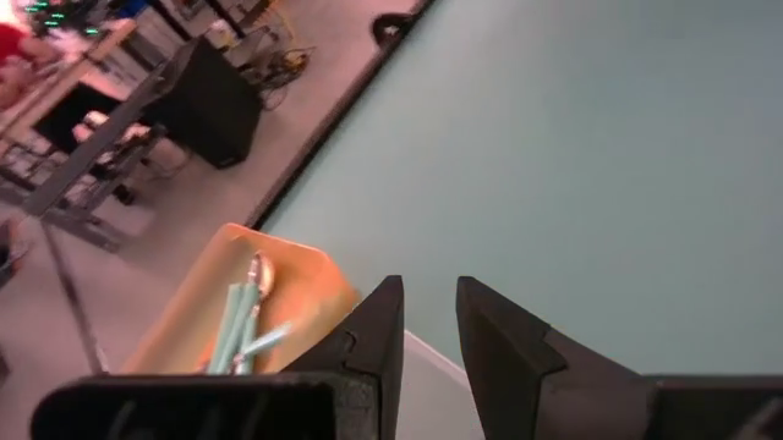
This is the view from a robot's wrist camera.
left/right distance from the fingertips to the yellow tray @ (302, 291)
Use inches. Left 4.4 inches
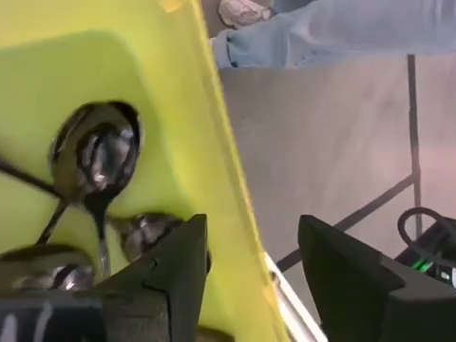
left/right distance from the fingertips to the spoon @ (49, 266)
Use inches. Left 3.5 inches
